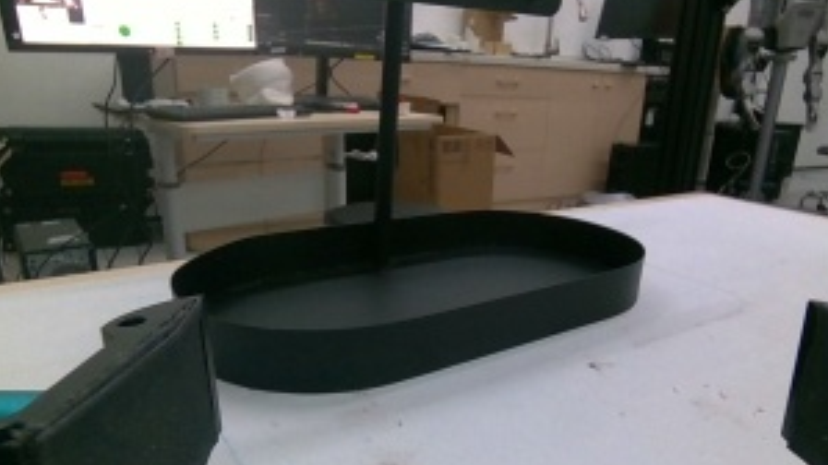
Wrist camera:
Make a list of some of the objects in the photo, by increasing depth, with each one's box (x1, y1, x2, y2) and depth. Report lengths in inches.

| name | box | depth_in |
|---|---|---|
| white desk | [144, 111, 440, 257] | 64.0 |
| cardboard box | [393, 125, 512, 210] | 89.6 |
| cardboard box | [462, 8, 518, 55] | 107.2 |
| wooden drawer cabinet | [155, 55, 645, 208] | 118.3 |
| black storage crate | [706, 122, 803, 202] | 132.9 |

